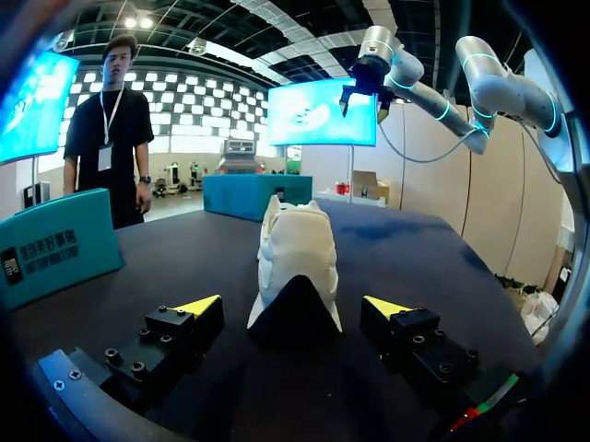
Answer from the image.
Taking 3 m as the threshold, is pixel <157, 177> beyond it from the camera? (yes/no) Yes
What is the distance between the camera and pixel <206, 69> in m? 5.00
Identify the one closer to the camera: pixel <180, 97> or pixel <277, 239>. pixel <277, 239>
